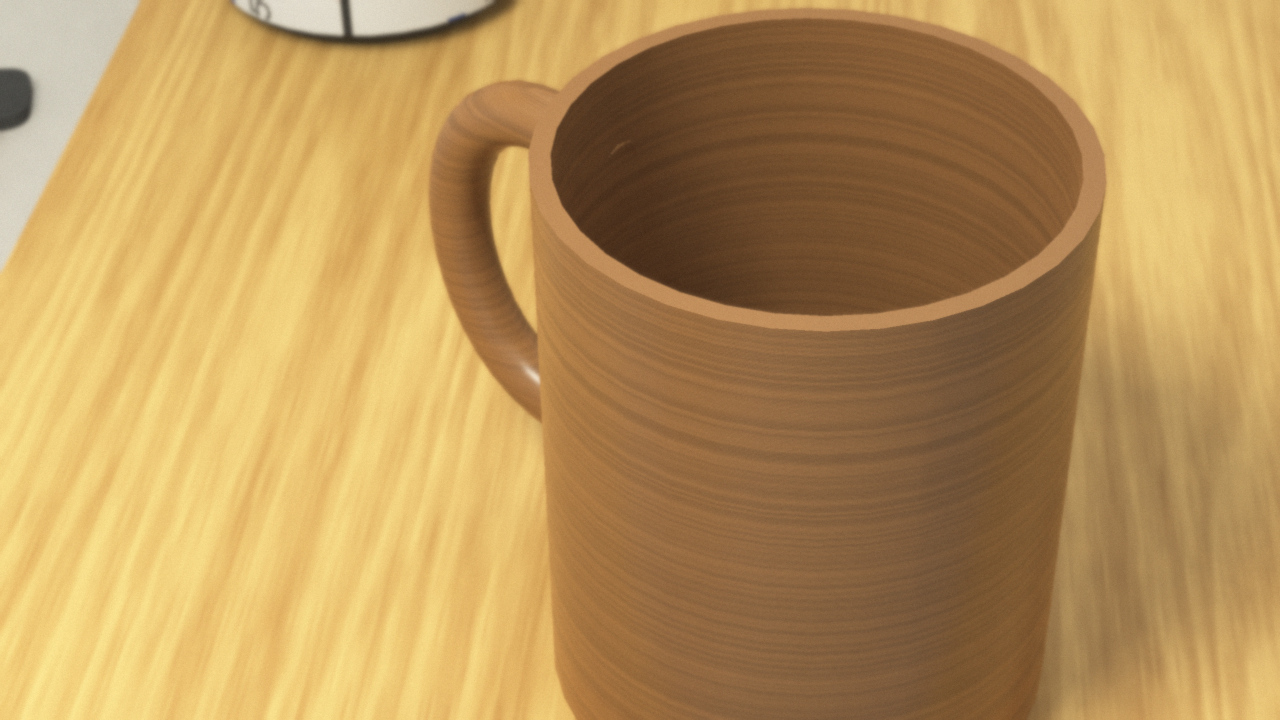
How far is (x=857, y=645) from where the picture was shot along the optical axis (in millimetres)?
316

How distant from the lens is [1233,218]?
454mm

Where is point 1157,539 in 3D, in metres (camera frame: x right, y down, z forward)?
(0.085, 0.029, 0.384)

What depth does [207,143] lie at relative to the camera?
48.0 centimetres

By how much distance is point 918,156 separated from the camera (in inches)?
13.70

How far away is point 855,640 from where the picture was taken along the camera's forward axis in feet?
1.034

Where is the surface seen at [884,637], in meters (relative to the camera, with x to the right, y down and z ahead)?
(0.033, 0.037, 0.316)

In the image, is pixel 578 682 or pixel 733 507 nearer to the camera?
pixel 733 507

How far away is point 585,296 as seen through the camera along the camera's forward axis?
29.7cm

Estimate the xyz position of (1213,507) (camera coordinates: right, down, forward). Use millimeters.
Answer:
(95, 24, 390)

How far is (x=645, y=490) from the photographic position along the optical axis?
12.13 inches

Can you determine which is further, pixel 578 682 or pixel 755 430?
pixel 578 682

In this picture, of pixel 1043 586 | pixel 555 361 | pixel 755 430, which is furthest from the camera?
pixel 1043 586

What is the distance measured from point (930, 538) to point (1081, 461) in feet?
0.329

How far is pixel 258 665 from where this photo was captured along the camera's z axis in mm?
365

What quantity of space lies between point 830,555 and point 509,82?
91 millimetres

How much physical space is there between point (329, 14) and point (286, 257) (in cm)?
7.3

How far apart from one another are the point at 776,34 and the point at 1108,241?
0.132m

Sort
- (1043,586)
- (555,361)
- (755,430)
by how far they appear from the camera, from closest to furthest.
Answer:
(755,430), (555,361), (1043,586)

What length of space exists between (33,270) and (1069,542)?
0.201 metres

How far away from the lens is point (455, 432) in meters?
0.408

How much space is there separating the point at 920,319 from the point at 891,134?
71 mm
